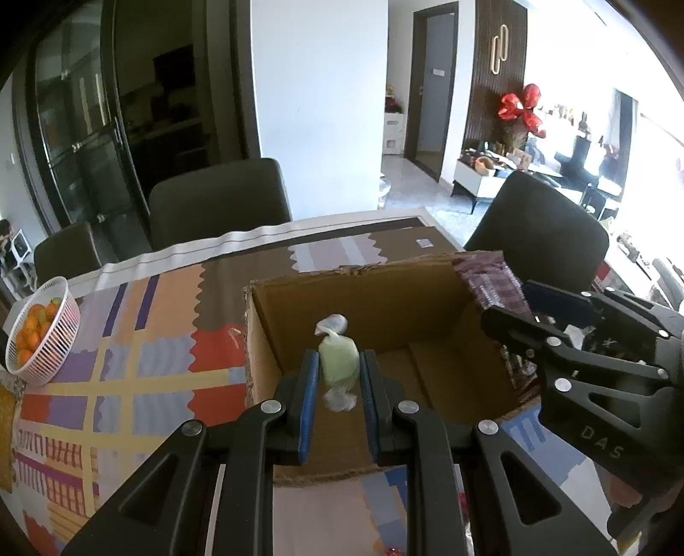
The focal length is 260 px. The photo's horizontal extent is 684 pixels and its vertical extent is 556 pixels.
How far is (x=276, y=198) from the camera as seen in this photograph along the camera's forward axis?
1.978ft

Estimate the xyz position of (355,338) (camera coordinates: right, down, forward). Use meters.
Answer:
(0.017, 0.050, 0.274)

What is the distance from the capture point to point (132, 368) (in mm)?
289

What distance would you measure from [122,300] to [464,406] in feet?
1.929

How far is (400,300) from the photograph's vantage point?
9.62 inches

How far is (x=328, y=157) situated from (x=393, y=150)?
2.418 meters

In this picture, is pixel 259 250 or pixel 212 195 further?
pixel 212 195

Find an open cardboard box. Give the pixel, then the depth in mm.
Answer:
(274, 325), 231 mm

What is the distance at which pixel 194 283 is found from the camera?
1.355ft

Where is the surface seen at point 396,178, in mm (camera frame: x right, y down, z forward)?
(606, -1195, 2561)

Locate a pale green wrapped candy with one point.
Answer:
(338, 364)

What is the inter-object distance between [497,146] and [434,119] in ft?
3.420

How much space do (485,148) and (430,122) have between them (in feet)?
3.721

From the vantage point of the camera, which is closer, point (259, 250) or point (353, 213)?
point (259, 250)

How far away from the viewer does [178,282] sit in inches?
16.33

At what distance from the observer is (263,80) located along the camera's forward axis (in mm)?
808

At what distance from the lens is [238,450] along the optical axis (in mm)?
55

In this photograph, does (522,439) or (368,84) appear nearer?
(522,439)

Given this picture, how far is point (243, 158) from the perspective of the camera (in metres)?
1.156
